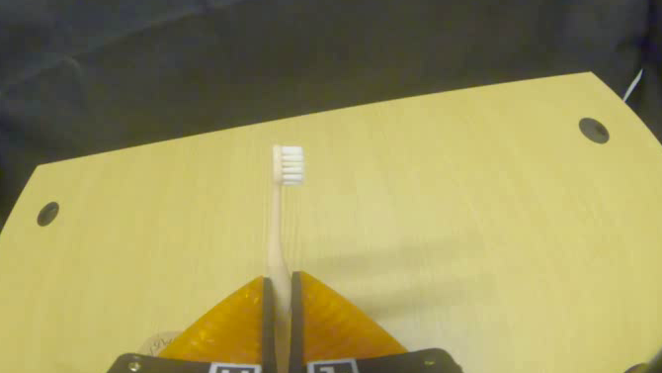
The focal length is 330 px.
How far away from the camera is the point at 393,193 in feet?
1.140

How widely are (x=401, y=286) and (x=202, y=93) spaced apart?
0.440m

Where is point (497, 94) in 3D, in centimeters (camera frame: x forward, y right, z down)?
(44.4, 26.6, -15.4)

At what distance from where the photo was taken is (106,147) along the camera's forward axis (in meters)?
0.577

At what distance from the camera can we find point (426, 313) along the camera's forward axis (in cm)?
25.1

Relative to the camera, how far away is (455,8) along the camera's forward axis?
38.9cm

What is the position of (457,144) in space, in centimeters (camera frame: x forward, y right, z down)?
(38.4, 16.1, -5.6)

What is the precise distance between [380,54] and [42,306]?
1.951 ft

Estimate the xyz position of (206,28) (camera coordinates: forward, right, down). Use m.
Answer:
(0.399, -0.171, -0.264)

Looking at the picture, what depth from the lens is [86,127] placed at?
0.531m

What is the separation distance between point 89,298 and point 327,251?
259 mm

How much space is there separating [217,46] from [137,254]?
0.350 meters

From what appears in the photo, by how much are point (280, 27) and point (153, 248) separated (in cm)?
36.7

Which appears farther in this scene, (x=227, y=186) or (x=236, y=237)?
(x=227, y=186)

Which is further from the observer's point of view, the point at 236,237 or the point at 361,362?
the point at 236,237

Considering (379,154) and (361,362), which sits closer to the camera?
(361,362)

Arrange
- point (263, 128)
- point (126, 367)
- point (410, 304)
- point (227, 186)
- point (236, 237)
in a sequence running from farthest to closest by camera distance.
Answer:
point (263, 128) > point (227, 186) > point (236, 237) > point (410, 304) > point (126, 367)

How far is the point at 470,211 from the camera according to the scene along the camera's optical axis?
0.316 m

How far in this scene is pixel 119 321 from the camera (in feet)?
0.781

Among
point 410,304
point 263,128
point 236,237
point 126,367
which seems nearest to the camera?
point 126,367

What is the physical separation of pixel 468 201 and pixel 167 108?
49.8 centimetres

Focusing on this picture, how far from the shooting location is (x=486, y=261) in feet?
0.901

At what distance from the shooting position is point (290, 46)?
1.406ft
